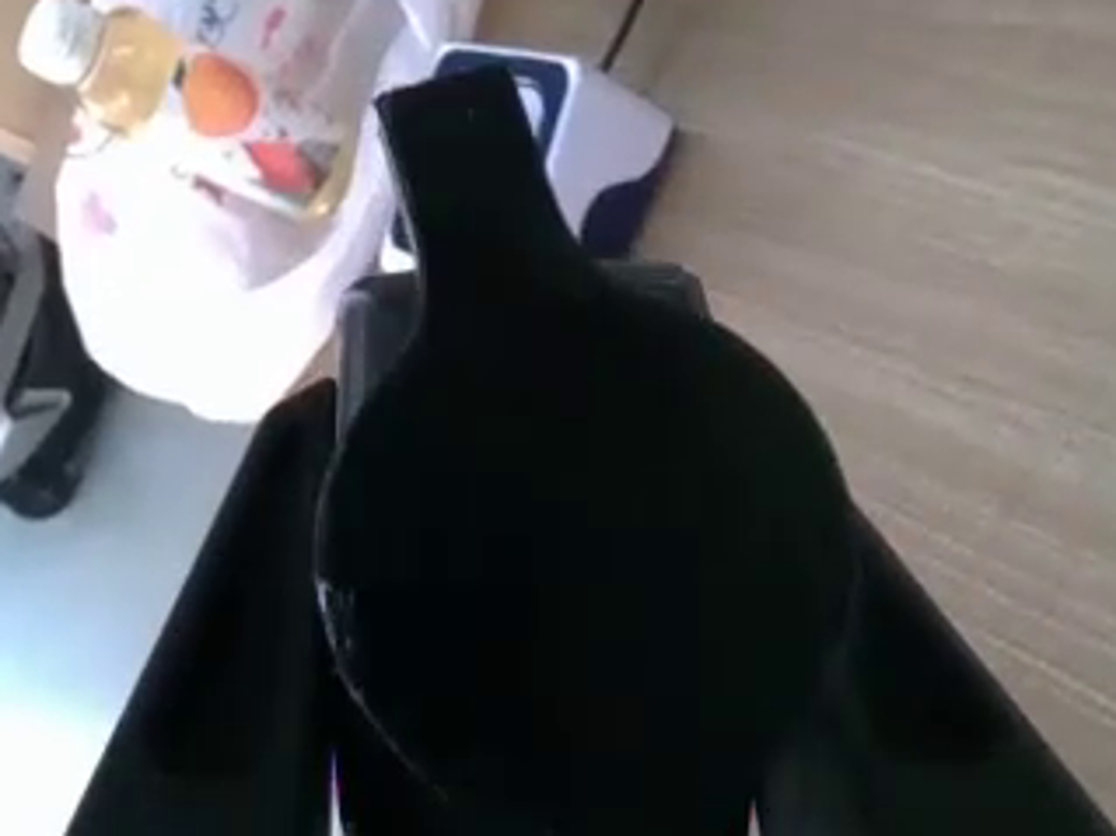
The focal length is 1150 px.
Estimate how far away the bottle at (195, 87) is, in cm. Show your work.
Actual span ≈ 5.1 cm
Edge pixels: (165, 146), (213, 53)
Span in pixels = sqrt((213 - 165)^2 + (146 - 53)^2) = 105 px
Distance = focal length * actual span / span in pixels = 1150 * 5.1 / 105 = 55.9 cm
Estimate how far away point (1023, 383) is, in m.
0.338
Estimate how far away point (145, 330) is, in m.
0.625
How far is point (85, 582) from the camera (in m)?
2.188
